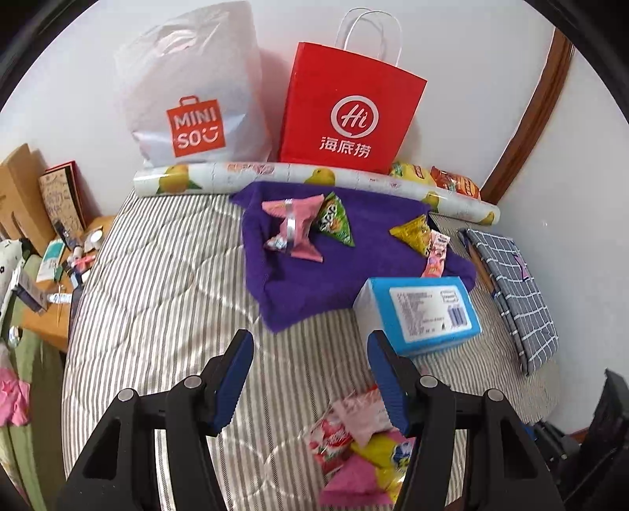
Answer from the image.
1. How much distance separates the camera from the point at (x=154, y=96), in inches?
9.2
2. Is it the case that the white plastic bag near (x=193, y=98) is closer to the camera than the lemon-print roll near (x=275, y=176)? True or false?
true
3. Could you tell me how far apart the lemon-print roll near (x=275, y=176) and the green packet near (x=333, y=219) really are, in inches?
4.9
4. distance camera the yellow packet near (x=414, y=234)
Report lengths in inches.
14.8
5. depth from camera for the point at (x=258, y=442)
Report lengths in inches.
7.3
